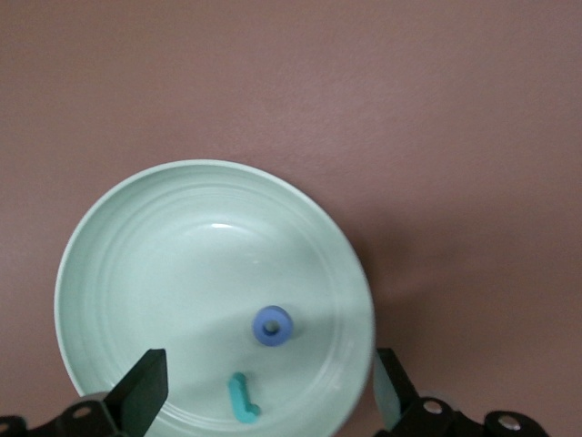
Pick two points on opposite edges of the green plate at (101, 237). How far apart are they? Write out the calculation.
Physical size ≈ 19.3 cm
Opposite edges: (55, 298), (371, 298)
Size in the image = 371 − 55 = 316 px
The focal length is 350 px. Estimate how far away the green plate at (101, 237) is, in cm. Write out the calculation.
Depth = focal length × physical size / size in the image = 350 × 19.3 / 316 = 21.4 cm
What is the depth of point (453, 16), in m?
0.202
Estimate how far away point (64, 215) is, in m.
0.242
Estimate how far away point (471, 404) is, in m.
0.222
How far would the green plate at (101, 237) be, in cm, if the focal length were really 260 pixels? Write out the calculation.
Depth = focal length × physical size / size in the image = 260 × 19.3 / 316 = 15.9 cm
